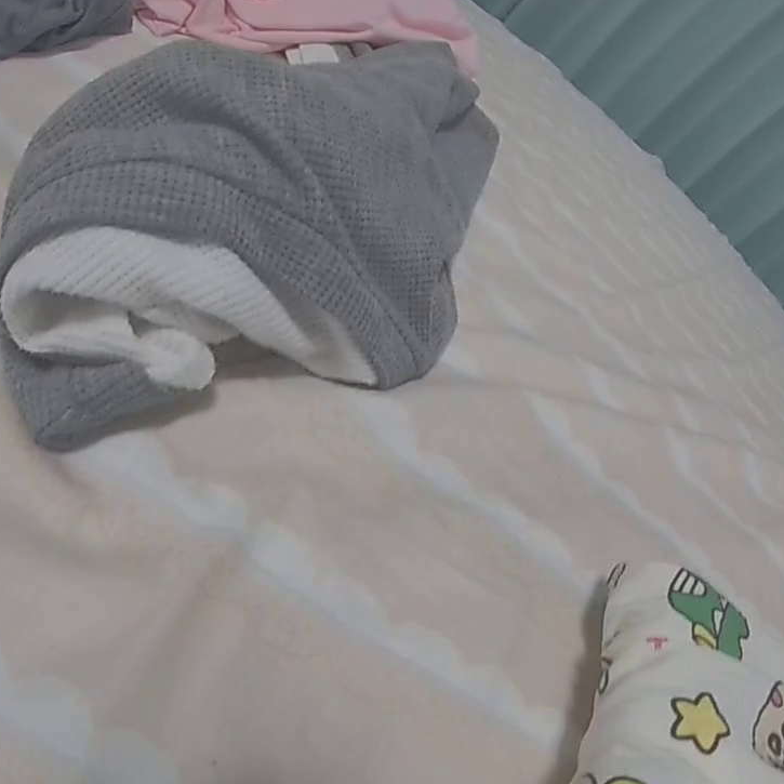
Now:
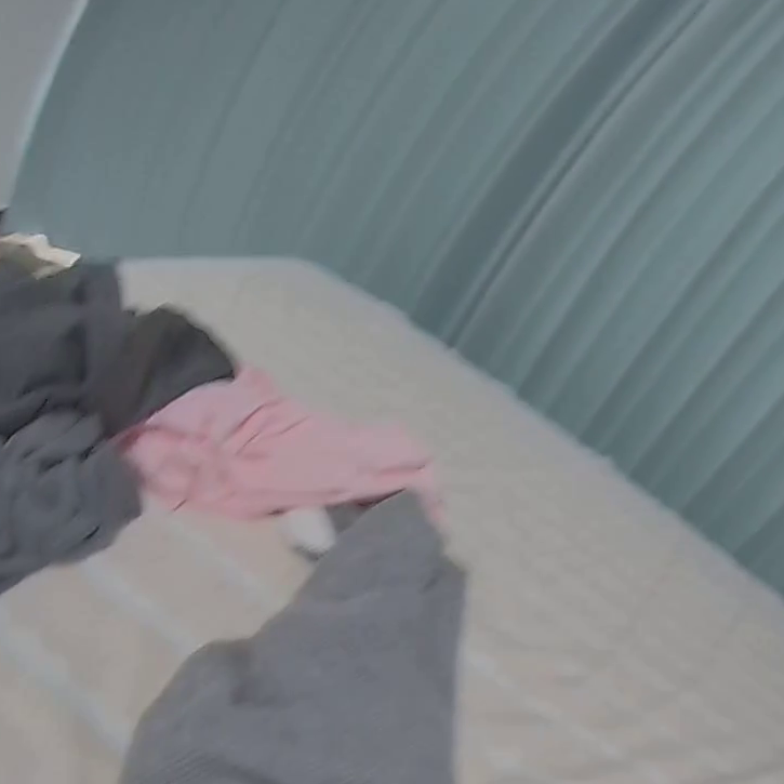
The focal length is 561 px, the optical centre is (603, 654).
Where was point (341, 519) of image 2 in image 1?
[356, 51]
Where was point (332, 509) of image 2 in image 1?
[347, 44]
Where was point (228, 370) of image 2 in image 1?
out of view
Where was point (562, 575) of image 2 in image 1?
[600, 214]
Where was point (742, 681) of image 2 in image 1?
[779, 391]
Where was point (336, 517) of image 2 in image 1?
[351, 49]
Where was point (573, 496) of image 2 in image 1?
[619, 170]
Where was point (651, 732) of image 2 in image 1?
[682, 375]
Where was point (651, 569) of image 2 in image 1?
[695, 260]
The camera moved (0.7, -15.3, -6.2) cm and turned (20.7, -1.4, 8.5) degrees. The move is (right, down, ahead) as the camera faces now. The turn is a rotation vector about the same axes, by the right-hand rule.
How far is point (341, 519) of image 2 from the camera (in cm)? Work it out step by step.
Match in image 1: (356, 51)
Lens distortion: too large to triangulate
Estimated depth ≈ 42.7 cm
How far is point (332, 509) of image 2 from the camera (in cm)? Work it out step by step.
Match in image 1: (347, 44)
Lens distortion: too large to triangulate
Estimated depth ≈ 42.9 cm
